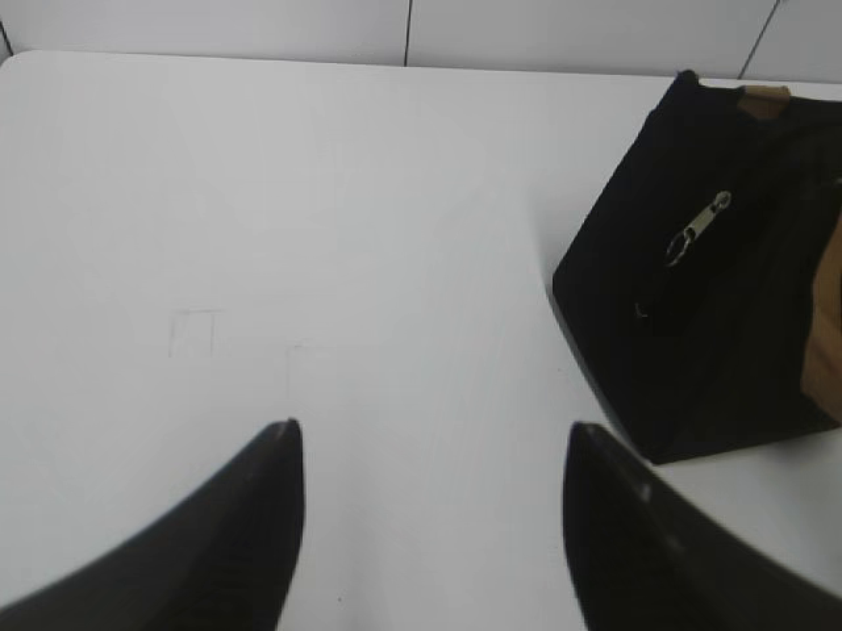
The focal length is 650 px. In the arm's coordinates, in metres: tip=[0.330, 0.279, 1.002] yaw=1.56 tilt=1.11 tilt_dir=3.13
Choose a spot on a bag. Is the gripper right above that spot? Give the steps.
Bag: pixel (688, 281)
Spot straight below the gripper: below the picture
Offset right in the picture ≈ 0.139 m
Offset up in the picture ≈ 0.181 m
Picture right, in the arm's axes = (cos(yaw), sin(yaw)) = (cos(1.56), sin(1.56)) = (0.011, 1.000)
Picture up, in the arm's axes = (-sin(yaw), cos(yaw)) = (-1.000, 0.011)
Move = offset right · picture right + offset up · picture up = 0.139 · (0.011, 1.000) + 0.181 · (-1.000, 0.011) = (-0.179, 0.141) m
Goal = tip + move = (0.330, 0.279) + (-0.179, 0.141) = (0.151, 0.420) m
Length of the move = √((-0.179)² + 0.141²) = 0.228 m
Lined up (within 0.02 m)? 0.228 ≥ 0.02, so no
